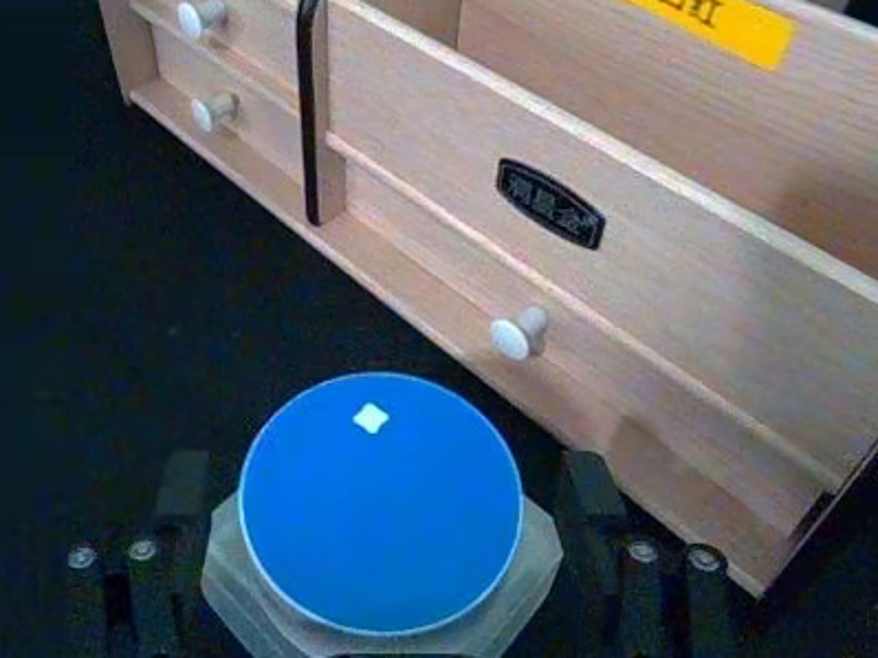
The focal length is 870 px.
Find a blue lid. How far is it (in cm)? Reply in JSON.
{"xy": [381, 489], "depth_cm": 16.3}
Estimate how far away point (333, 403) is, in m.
0.177
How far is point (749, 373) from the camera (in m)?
0.181
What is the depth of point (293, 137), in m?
0.287
